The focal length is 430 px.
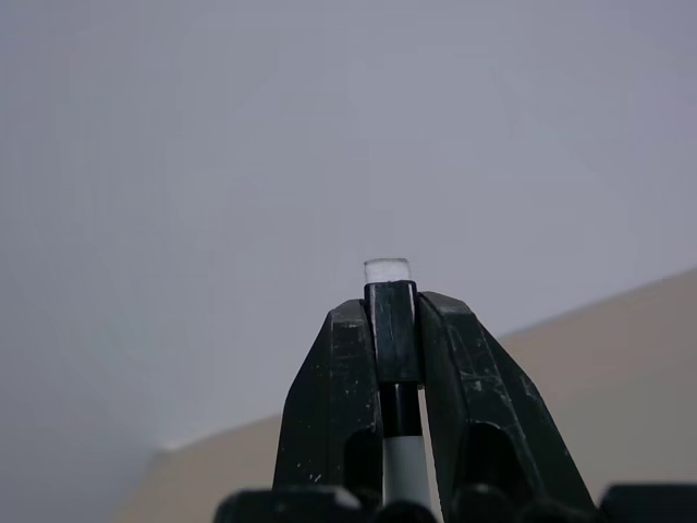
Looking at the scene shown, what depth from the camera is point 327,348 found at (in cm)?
7.5

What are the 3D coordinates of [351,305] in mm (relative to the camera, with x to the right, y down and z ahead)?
(1, 9, 93)

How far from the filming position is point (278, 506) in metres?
0.05

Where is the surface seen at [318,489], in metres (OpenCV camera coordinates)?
(-0.004, 0.028, 0.053)

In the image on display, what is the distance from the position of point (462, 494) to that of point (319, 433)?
0.02m

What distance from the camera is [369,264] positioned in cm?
10.4

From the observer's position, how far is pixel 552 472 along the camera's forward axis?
5.8 cm

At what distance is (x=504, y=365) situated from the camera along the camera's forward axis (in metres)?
0.07

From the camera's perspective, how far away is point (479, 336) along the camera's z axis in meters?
0.08

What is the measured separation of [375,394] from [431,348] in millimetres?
20

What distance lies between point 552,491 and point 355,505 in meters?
0.03

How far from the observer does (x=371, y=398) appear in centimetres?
6.5

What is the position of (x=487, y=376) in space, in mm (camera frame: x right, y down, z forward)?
(22, 18, 68)

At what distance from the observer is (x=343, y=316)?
0.277 ft

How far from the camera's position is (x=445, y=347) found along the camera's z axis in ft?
0.24

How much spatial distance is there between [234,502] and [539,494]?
40 mm

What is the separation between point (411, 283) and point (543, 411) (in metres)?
0.04
